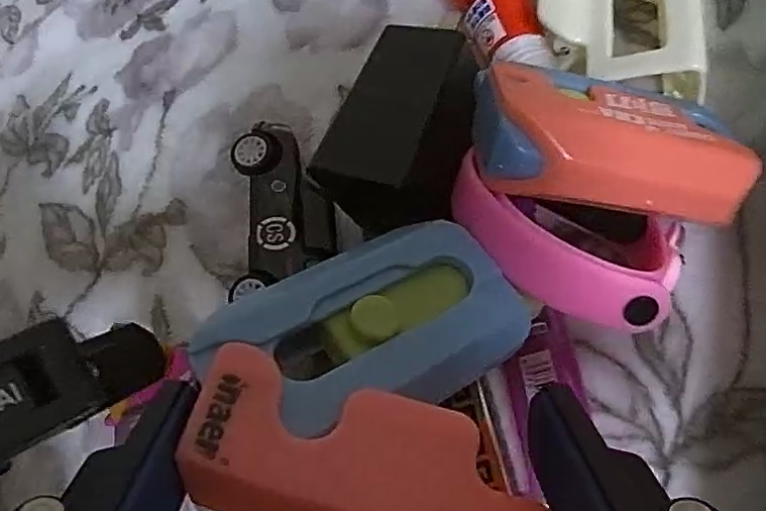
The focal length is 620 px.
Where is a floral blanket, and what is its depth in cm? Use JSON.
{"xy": [144, 18], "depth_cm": 28.0}
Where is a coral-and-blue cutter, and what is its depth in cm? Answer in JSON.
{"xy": [363, 423], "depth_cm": 10.2}
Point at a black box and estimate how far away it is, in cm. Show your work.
Location: (399, 114)
Endpoints: (358, 227), (465, 37)
Span in the image = sqrt((465 - 358)**2 + (227 - 37)**2) = 218 px
True span ~ 5.9 cm
Depth = focal length * true span / span in the image = 620 * 5.9 / 218 = 16.8 cm
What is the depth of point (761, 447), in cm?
12.6
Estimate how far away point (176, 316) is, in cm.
21.2
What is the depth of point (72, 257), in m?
0.246
